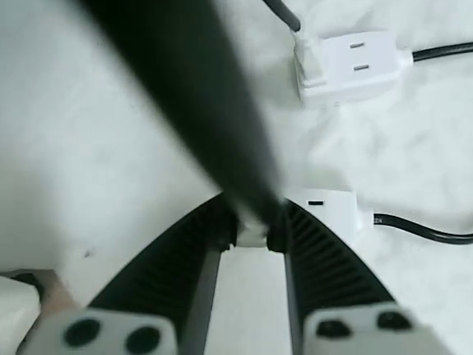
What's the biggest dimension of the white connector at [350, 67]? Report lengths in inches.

2.4 inches

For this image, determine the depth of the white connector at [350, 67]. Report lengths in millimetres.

199 millimetres

